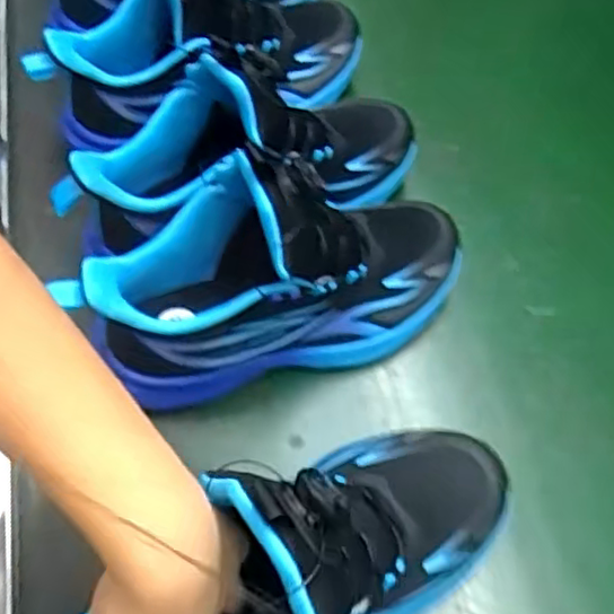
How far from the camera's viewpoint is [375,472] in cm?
39.9

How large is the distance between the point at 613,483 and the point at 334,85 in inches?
13.95

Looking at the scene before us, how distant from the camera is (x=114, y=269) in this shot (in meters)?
0.402

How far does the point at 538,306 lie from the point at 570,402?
0.072 metres

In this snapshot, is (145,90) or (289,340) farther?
(145,90)

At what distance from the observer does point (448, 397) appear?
0.488m

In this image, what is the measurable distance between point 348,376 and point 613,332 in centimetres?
18.9

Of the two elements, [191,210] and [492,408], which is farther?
[492,408]

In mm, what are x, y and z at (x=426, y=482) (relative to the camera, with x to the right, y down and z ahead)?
(62, 93, 398)

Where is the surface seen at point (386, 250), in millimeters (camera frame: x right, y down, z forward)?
(50, -37, 472)

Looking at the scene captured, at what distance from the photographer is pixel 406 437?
0.418 metres

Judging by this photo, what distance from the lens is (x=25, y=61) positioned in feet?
1.536

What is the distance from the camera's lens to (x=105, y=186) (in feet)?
1.382

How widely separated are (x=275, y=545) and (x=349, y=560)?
0.071 m

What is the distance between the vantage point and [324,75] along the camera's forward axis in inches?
22.75

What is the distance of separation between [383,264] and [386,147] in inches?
4.02

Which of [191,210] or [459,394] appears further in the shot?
[459,394]

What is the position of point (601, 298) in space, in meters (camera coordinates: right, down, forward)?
(0.207, -0.007, 0.534)

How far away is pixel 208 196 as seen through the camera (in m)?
0.421

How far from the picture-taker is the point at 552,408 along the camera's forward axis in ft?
1.607

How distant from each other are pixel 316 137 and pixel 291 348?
145 millimetres
